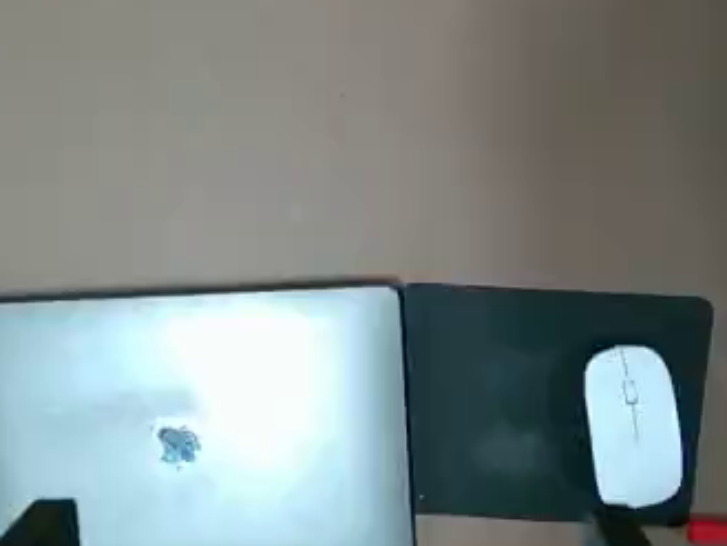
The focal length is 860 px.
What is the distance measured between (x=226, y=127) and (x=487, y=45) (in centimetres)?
17.5

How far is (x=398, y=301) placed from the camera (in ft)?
1.845

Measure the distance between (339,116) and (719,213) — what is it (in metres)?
0.255

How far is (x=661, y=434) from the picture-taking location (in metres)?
0.557

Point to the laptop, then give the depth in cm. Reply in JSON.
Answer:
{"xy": [184, 441], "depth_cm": 58.8}

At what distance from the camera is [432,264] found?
56.6 cm

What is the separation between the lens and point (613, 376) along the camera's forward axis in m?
0.556

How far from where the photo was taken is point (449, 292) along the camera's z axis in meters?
0.568

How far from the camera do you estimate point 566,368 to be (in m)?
0.572

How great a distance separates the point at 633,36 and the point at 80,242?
38.3 cm

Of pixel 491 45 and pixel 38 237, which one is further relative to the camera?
pixel 38 237

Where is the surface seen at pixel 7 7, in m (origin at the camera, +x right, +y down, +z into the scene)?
(-0.228, -0.170, 0.545)

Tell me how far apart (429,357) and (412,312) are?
3.3 centimetres

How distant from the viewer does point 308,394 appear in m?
0.577

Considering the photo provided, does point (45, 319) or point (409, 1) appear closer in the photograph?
point (409, 1)

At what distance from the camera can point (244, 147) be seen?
21.89 inches

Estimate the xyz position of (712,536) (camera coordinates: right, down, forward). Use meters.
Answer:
(0.238, 0.179, 0.585)
